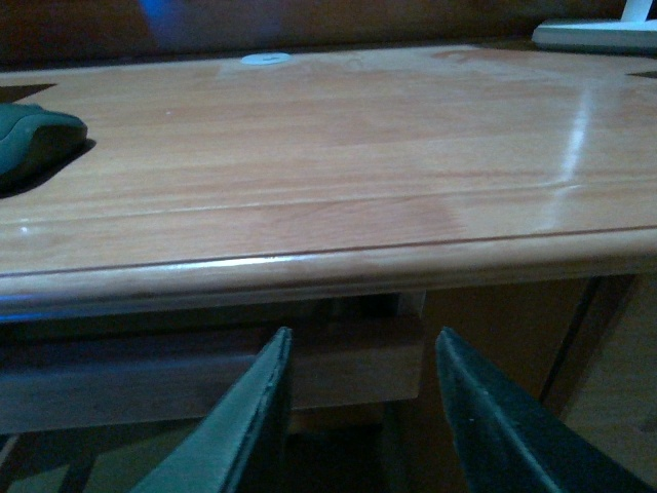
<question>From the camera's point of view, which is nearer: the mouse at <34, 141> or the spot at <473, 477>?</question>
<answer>The spot at <473, 477>.</answer>
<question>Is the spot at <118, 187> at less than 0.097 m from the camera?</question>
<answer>No.</answer>
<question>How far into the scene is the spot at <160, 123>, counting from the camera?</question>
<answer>0.348 m.</answer>
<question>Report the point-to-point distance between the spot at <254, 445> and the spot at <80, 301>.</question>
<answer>0.132 m.</answer>
